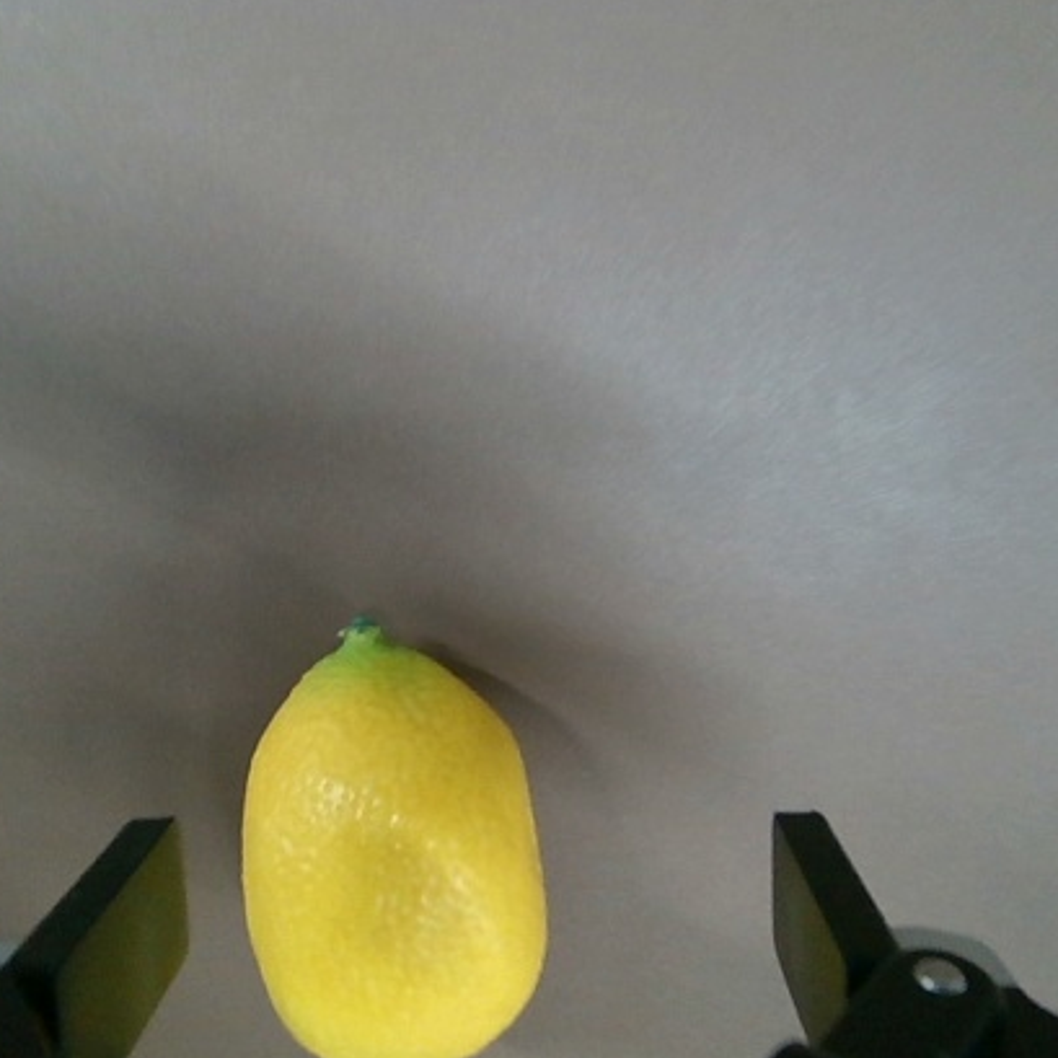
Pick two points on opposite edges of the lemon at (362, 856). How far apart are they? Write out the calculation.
Real span ~ 5.8 cm
Edge pixels: (240, 870), (536, 837)
Span in the image = sqrt((536 - 240)**2 + (870 - 837)**2) = 298 px
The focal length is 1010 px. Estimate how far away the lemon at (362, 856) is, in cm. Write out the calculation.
Distance from the camera = focal length * real span / span in the image = 1010 * 5.8 / 298 = 19.7 cm
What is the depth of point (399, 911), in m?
0.180
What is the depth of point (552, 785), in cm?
23.1
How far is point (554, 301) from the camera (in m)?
0.223
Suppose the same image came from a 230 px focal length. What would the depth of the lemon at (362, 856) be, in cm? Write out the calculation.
Distance from the camera = focal length * real span / span in the image = 230 * 5.8 / 298 = 4.5 cm
